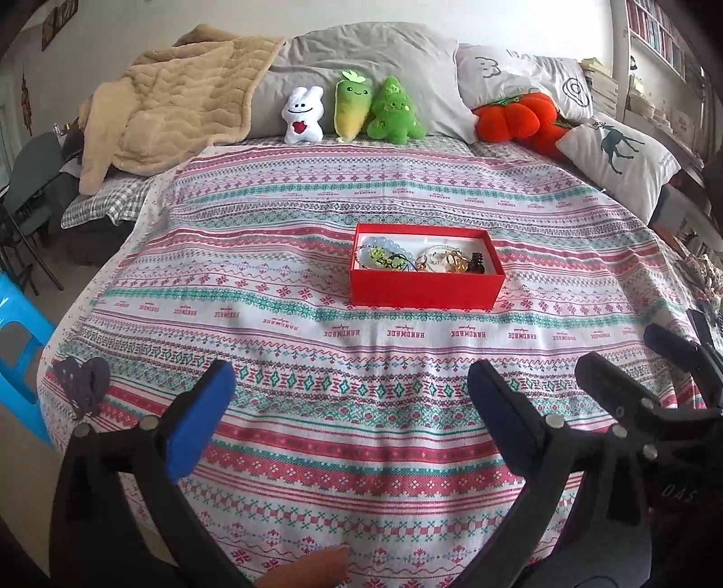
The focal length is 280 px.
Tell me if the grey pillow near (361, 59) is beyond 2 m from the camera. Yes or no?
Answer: no
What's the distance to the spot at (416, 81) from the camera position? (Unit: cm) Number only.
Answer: 66.1
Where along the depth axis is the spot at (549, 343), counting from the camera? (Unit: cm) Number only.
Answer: 26.6
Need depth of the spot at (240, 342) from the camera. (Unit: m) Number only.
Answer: 0.288
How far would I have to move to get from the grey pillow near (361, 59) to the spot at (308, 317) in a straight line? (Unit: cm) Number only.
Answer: 83.8
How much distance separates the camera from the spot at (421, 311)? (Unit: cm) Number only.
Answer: 30.8
